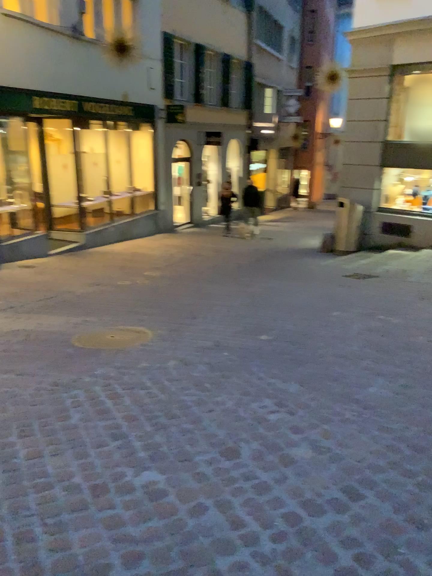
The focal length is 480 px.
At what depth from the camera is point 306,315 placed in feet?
15.5

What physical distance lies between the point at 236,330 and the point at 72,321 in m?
1.62

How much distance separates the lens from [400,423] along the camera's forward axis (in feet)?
8.57

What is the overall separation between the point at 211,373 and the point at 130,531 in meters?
1.54

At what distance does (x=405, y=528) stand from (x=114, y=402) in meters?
1.67

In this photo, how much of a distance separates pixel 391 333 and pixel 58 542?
3.26 m

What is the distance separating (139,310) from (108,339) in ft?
3.12

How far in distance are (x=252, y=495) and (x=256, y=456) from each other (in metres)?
0.29

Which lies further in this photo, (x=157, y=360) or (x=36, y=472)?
(x=157, y=360)

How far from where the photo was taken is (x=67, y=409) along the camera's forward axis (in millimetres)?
2725

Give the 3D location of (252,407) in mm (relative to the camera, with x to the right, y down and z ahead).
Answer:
(216, 735, 2789)

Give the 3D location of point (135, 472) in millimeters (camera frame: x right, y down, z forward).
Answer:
(-360, 859, 2146)

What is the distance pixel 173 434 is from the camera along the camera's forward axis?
2477mm

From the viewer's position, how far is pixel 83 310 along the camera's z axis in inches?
197

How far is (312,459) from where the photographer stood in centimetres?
226

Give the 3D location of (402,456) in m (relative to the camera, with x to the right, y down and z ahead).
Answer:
(0.90, 0.84, 2.29)

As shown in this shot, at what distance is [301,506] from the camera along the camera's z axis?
193 centimetres

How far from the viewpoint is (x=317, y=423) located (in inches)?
103

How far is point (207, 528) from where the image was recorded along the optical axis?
70.9 inches
